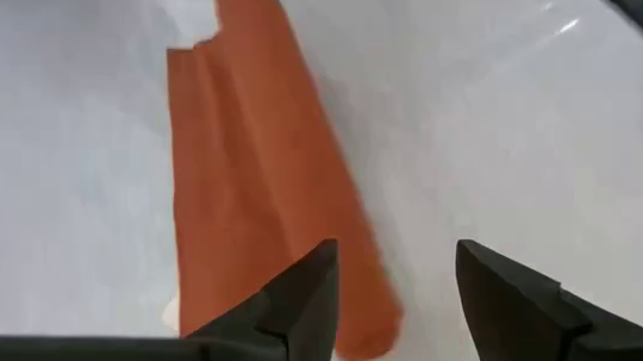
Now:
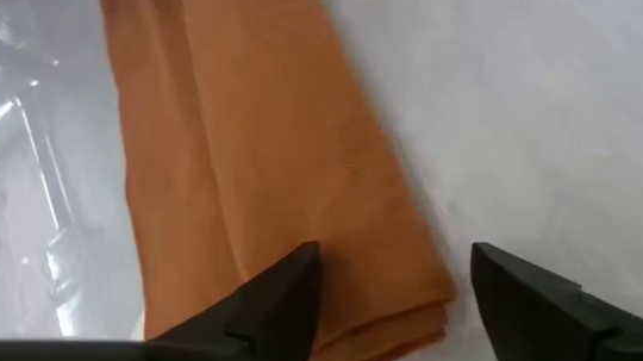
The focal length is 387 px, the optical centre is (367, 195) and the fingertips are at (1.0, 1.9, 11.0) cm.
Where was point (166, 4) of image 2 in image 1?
[219, 76]
